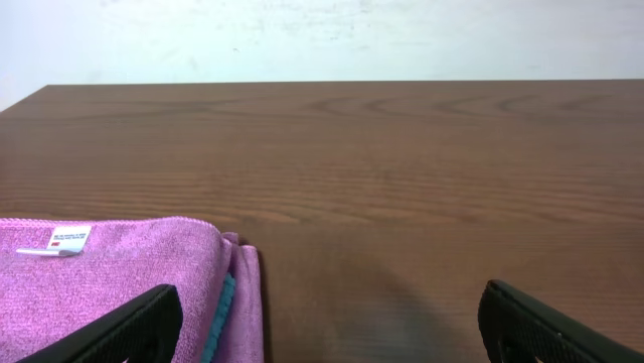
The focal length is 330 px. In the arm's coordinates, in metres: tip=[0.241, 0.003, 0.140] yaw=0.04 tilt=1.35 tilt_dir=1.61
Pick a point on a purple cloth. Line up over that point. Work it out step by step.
Purple cloth: pixel (61, 291)
Spot straight below the gripper: below the picture
Offset right in the picture: about -0.142 m
Offset up in the picture: about 0.046 m
Picture right, in the arm's axes = (cos(yaw), sin(yaw)) = (cos(0.04), sin(0.04)) = (0.999, 0.040)
Picture up, in the arm's axes = (-sin(yaw), cos(yaw)) = (-0.040, 0.999)
Move = offset right * picture right + offset up * picture up = -0.142 * (0.999, 0.040) + 0.046 * (-0.040, 0.999) = (-0.144, 0.040) m
Target = tip + move = (0.241, 0.003) + (-0.144, 0.040) = (0.097, 0.043) m
Distance to move = sqrt((-0.144)^2 + 0.040^2) = 0.149 m
Lined up before moving (within 0.02 m)? 0.149 >= 0.02, so no
